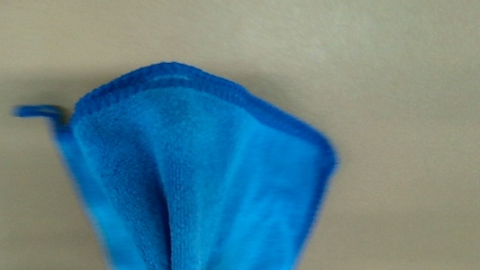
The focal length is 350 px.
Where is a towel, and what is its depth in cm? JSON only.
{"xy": [202, 182], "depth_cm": 14.8}
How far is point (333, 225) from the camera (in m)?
0.226
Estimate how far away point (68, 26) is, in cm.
19.7
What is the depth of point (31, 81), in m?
0.206
